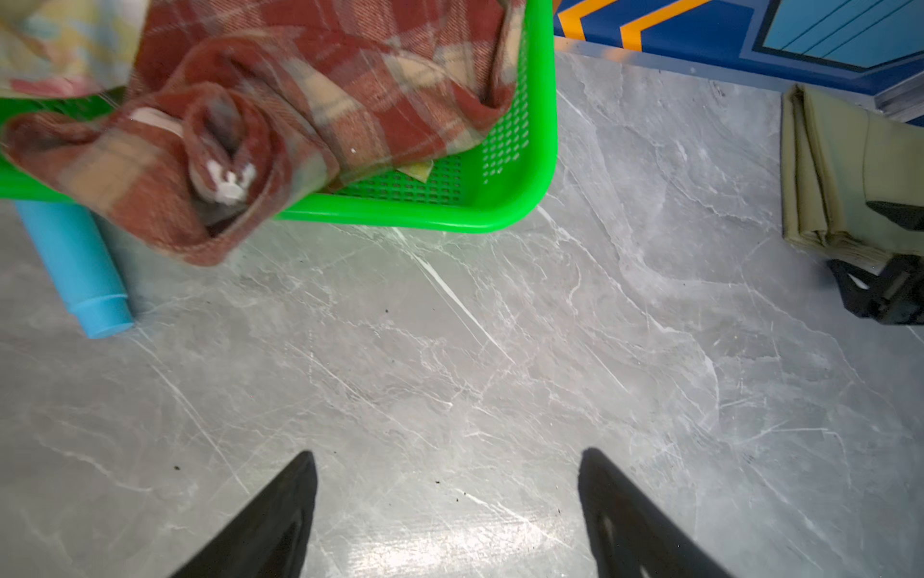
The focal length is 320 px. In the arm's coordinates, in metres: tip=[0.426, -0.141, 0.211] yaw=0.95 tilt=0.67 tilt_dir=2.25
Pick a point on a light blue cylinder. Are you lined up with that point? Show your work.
Light blue cylinder: pixel (75, 260)
Going straight down, the gripper lands at: (399, 386)
Error right in the picture ~ -0.226 m
Error up in the picture ~ 0.087 m
Picture right, in the arm's axes = (cos(yaw), sin(yaw)) = (cos(0.95), sin(0.95)) = (0.582, 0.813)
Picture up, in the arm's axes = (-sin(yaw), cos(yaw)) = (-0.813, 0.582)
Move = error right * picture right + error up * picture up = -0.226 * (0.582, 0.813) + 0.087 * (-0.813, 0.582) = (-0.202, -0.133) m
Goal = tip + move = (0.426, -0.141) + (-0.202, -0.133) = (0.224, -0.274) m
Length of the move = sqrt((-0.202)**2 + (-0.133)**2) = 0.242 m
Lined up (within 0.02 m)? 0.242 >= 0.02, so no
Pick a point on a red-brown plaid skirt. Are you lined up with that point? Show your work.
Red-brown plaid skirt: pixel (300, 100)
Going straight down, the gripper lands at: (399, 386)
Error right in the picture ~ -0.075 m
Error up in the picture ~ 0.181 m
Picture right, in the arm's axes = (cos(yaw), sin(yaw)) = (cos(0.95), sin(0.95)) = (0.582, 0.813)
Picture up, in the arm's axes = (-sin(yaw), cos(yaw)) = (-0.813, 0.582)
Move = error right * picture right + error up * picture up = -0.075 * (0.582, 0.813) + 0.181 * (-0.813, 0.582) = (-0.191, 0.044) m
Goal = tip + move = (0.426, -0.141) + (-0.191, 0.044) = (0.235, -0.097) m
Length of the move = sqrt((-0.191)**2 + 0.044**2) = 0.196 m
Lined up (within 0.02 m)? 0.196 >= 0.02, so no
